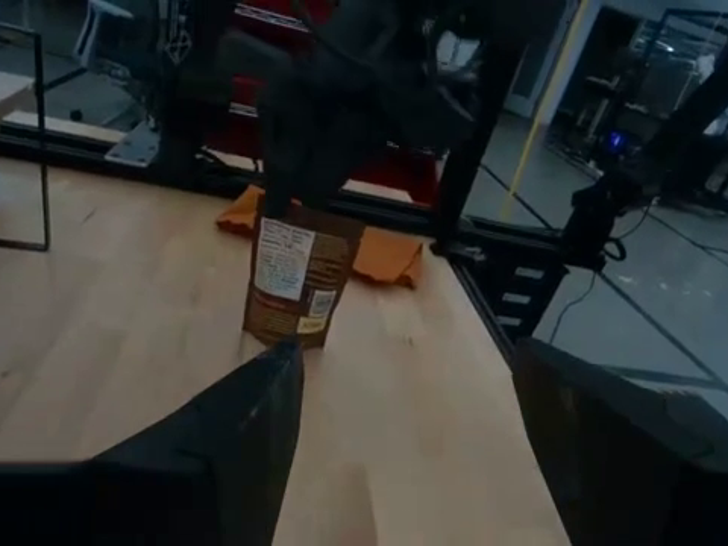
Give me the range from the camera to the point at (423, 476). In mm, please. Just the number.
327
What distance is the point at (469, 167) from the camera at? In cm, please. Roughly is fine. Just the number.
66
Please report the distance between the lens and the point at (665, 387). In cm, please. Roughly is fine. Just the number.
205
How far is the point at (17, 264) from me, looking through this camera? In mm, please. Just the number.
408
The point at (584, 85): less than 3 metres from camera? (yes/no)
no
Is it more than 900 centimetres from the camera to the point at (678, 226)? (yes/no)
no
